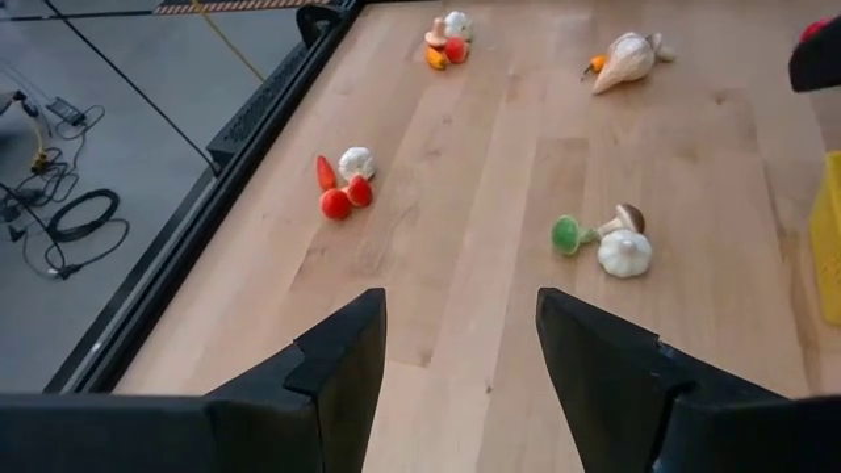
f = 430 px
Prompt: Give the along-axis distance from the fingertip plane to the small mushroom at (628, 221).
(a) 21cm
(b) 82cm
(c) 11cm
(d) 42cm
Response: (a) 21cm

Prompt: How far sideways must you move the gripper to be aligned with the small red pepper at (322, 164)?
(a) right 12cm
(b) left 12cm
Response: (b) left 12cm

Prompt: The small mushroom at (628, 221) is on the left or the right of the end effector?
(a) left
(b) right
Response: (b) right

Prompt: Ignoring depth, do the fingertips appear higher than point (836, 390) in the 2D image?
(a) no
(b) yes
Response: (b) yes

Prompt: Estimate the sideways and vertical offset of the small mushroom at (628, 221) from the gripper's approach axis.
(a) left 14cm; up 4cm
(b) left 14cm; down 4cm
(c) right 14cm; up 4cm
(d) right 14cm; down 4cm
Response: (d) right 14cm; down 4cm

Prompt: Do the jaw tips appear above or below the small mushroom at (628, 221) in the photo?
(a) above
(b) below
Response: (b) below

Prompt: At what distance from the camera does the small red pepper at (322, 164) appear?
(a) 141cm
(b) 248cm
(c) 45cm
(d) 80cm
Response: (c) 45cm

